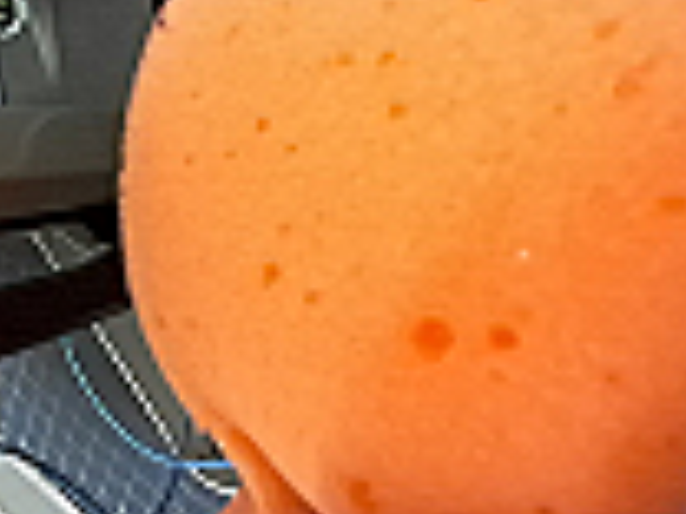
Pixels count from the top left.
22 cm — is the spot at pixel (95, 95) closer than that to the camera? nope
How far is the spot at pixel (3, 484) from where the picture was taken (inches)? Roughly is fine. 44 in
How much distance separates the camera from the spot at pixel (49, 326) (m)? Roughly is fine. 0.20 m
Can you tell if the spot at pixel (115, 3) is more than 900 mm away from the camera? nope
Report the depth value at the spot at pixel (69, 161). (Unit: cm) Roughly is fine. 20 cm
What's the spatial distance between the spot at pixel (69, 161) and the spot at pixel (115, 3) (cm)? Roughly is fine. 34 cm
